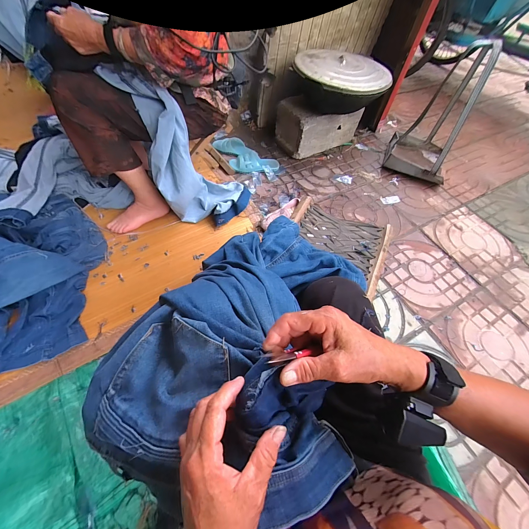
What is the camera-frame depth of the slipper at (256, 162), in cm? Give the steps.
Edges: (229, 164), (278, 162)
Physical size across the line of sight ≈ 22.2 cm
Apparent size = sqrt((278 - 229)^2 + (164 - 162)^2) = 49 px
Focal length ≈ 250 px
Distance = focal length * physical size / apparent size = 250 * 22.2 / 49 = 113.3 cm
